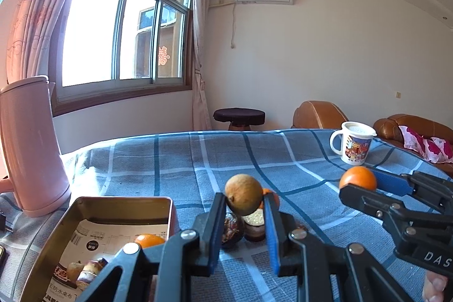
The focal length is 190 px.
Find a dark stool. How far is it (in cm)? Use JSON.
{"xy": [239, 118], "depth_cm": 207.9}
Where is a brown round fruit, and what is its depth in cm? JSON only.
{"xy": [243, 189], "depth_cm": 11.4}
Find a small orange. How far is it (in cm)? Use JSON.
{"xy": [361, 176], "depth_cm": 13.3}
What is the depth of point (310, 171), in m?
0.410
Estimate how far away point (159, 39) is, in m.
1.514
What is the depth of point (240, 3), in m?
2.084
